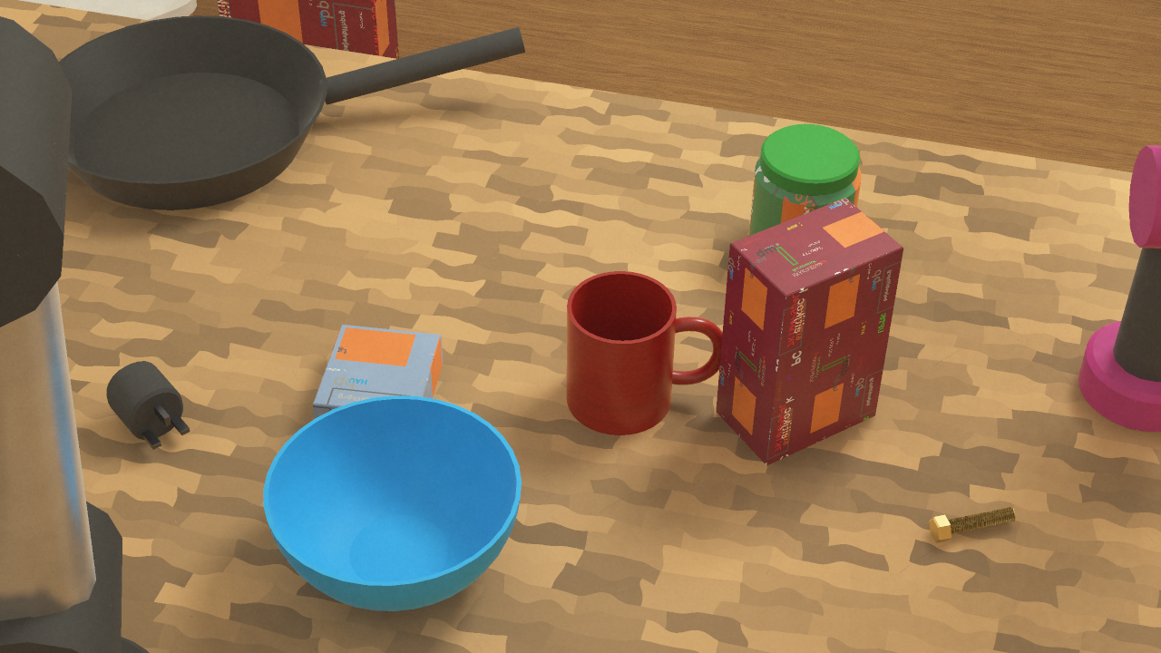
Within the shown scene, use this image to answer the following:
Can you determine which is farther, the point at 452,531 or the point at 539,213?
the point at 539,213

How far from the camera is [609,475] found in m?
1.208

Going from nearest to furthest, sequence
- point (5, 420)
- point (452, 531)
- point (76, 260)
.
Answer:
point (5, 420), point (452, 531), point (76, 260)

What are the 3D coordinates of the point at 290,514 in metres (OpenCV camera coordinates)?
(-0.185, 0.120, 1.134)

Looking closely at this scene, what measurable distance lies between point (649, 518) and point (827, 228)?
225mm

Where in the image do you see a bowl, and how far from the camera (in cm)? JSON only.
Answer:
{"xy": [393, 501], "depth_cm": 118.0}

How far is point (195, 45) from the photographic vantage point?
155.0 centimetres

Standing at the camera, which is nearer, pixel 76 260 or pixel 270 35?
pixel 76 260

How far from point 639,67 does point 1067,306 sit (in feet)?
5.591

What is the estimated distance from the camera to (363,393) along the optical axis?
1.223m

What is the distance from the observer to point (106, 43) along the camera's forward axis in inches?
59.96

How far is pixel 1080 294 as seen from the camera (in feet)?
4.433

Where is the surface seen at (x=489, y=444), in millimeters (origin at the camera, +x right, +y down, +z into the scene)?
(-59, 77, 1153)

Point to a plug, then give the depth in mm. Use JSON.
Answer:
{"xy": [146, 402], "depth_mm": 1202}

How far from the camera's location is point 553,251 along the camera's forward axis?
4.539 feet

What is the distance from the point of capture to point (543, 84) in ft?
5.093

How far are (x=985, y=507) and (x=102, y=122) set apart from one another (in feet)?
2.617

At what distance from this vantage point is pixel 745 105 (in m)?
2.892

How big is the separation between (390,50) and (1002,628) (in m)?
1.925
